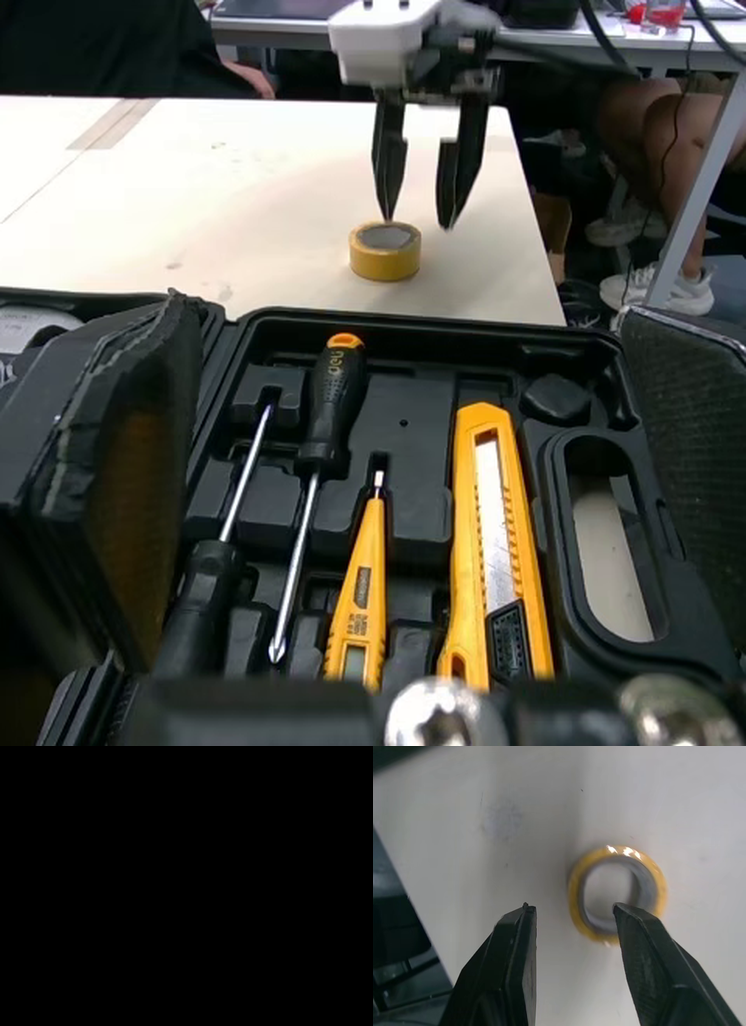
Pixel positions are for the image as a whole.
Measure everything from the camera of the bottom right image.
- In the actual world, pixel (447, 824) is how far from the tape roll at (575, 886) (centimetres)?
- 7.0 centimetres
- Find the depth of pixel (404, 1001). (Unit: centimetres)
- 83.8 centimetres
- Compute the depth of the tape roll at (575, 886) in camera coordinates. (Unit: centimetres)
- 10.6 centimetres
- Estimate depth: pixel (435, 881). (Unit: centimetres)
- 11.6 centimetres
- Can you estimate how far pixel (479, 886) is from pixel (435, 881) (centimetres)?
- 2.4 centimetres
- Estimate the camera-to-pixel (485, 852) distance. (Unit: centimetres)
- 11.2 centimetres
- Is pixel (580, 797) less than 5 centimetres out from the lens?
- no
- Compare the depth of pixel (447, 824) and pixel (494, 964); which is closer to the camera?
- pixel (494, 964)
